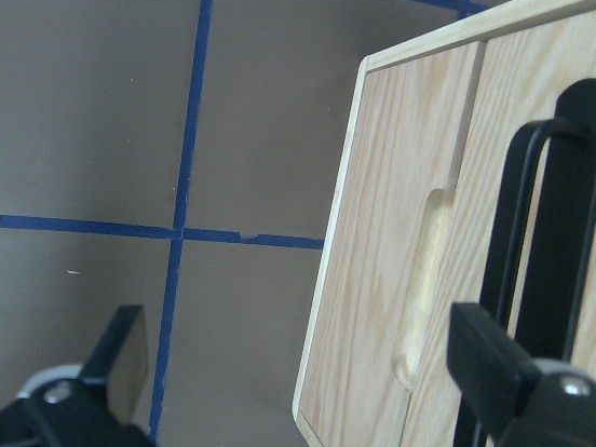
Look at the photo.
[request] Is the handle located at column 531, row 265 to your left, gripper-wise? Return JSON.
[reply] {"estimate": false}
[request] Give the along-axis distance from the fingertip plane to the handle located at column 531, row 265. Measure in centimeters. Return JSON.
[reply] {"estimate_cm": 6}
